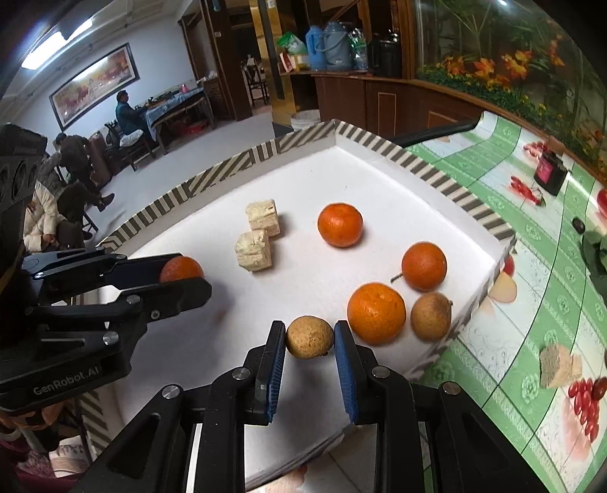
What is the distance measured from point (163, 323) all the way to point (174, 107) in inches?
145.77

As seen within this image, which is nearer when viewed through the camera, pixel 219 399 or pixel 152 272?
pixel 219 399

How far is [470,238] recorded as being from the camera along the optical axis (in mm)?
160

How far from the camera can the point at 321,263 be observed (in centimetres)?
16.4

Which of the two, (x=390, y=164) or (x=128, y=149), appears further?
(x=128, y=149)

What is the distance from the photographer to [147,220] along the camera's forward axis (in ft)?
0.585

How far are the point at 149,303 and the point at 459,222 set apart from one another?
0.225 metres

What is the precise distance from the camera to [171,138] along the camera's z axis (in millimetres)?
2800

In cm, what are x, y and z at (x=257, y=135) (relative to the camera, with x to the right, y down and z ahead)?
(-54.3, -153.7, 232.0)

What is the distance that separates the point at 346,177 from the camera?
0.217 meters

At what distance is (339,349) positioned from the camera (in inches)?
3.90

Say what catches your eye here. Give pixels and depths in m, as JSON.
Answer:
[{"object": "rough brown fruit", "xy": [309, 336], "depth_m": 0.110}]

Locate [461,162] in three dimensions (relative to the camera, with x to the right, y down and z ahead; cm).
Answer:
(21.7, -14.8, 24.7)

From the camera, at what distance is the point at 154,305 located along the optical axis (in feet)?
0.319

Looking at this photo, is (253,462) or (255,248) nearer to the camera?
(253,462)

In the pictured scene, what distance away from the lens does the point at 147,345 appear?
0.457 feet

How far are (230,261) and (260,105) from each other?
4.263 m

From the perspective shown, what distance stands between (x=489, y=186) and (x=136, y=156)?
13.400 ft
